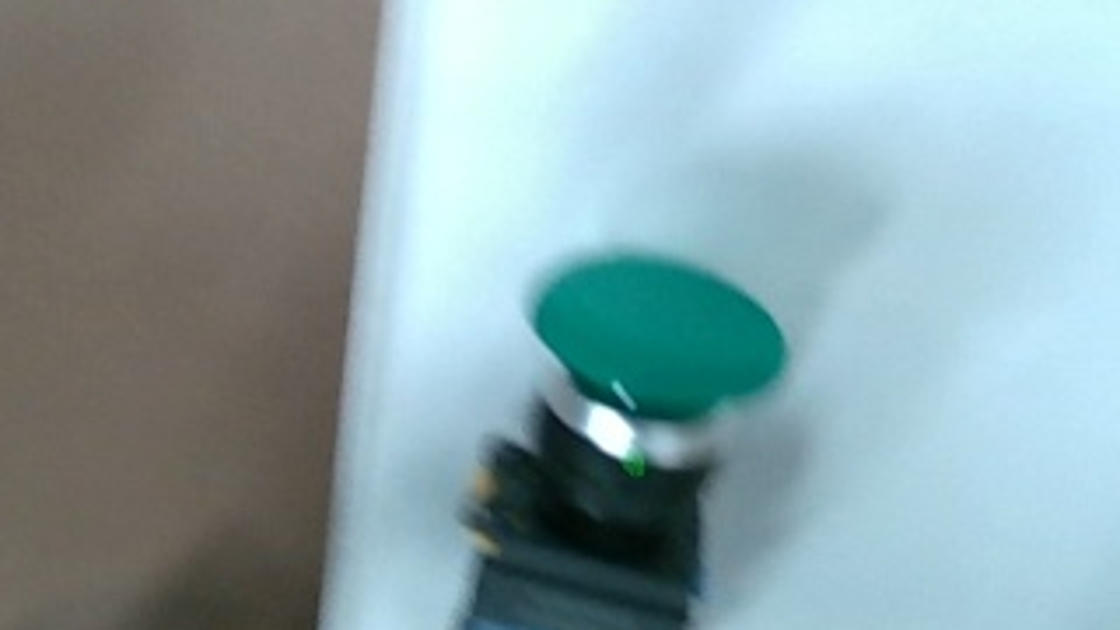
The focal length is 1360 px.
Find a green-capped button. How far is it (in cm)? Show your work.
Location: (666, 341)
Edge pixels: (546, 290), (765, 384)
Apparent size = √((765 - 546)² + (384 - 290)²) = 238 px
Actual size ≈ 3.8 cm
Depth = focal length × actual size / apparent size = 1360 × 3.8 / 238 = 21.7 cm
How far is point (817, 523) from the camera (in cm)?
31.1
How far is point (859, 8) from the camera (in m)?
0.273
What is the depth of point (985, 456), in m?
0.302
